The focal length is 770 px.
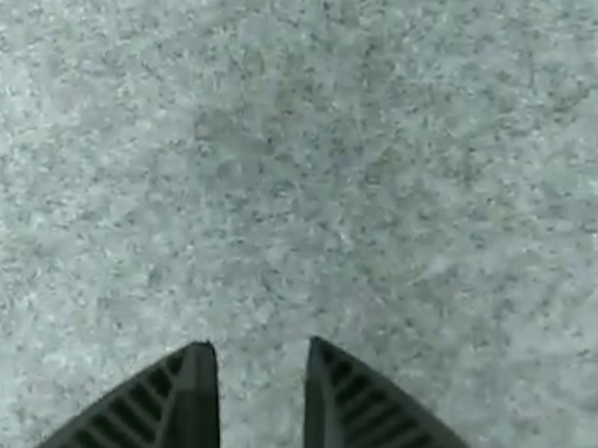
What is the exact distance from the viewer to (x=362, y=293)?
197 millimetres

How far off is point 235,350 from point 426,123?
76 mm

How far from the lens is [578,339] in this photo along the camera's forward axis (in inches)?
7.67

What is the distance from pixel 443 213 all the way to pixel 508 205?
0.053 feet

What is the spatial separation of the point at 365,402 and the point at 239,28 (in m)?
0.121

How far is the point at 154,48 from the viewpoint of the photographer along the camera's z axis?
20.3cm

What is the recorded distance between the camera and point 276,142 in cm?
20.1

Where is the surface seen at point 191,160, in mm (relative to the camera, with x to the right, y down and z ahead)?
(-28, -17, 200)

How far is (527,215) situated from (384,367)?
53 millimetres

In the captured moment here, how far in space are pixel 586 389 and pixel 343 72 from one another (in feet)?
0.329

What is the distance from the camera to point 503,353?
195mm

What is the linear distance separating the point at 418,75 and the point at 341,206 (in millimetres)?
39

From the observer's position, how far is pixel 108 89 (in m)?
0.203

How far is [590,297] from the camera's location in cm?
19.6

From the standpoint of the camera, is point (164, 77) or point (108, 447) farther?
point (164, 77)

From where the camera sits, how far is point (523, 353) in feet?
0.639

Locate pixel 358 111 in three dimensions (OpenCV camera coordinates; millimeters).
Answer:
(15, -29, 201)

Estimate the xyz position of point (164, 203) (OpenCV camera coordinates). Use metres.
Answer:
(-0.035, -0.005, 0.200)

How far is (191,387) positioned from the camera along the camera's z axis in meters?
0.118
